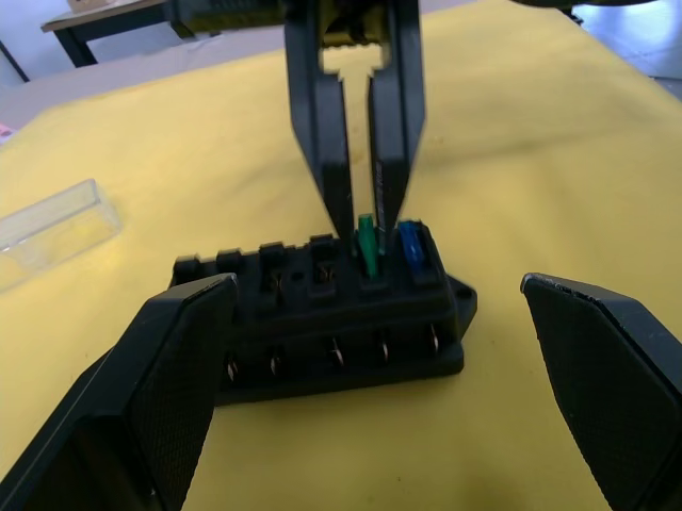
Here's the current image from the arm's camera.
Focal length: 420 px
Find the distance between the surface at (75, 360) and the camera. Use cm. The surface at (75, 360) is at a depth of 16.7 cm.
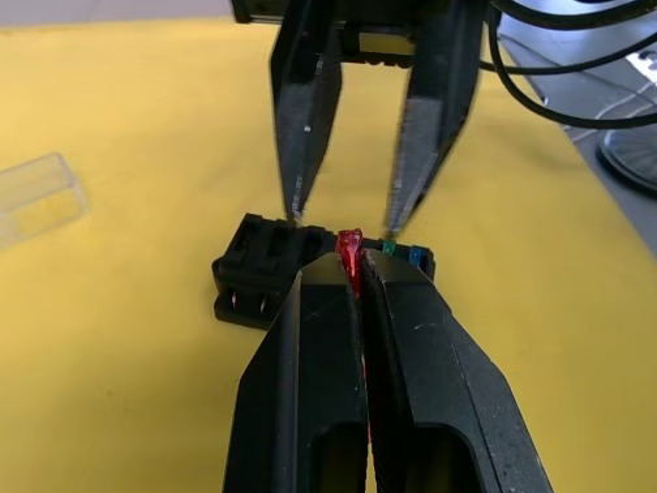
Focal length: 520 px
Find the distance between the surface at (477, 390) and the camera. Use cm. The surface at (477, 390) is at a depth of 6.6 cm.
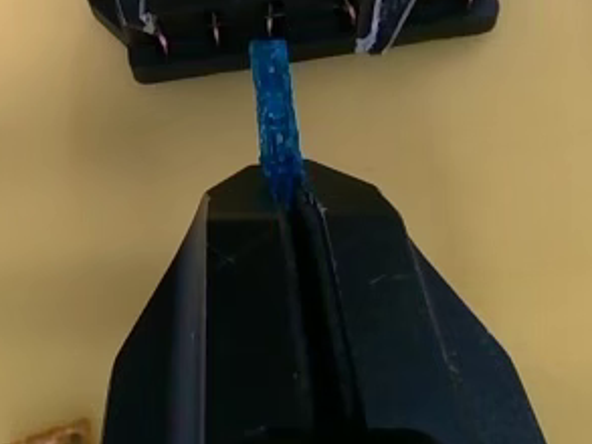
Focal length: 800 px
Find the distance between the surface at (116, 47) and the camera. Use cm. The surface at (116, 47) is at a depth of 20.1 cm.
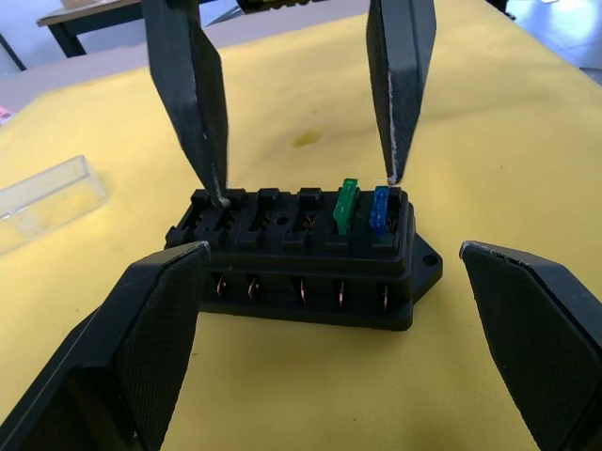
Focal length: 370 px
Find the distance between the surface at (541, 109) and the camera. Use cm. The surface at (541, 109) is at a depth of 20.4 cm.
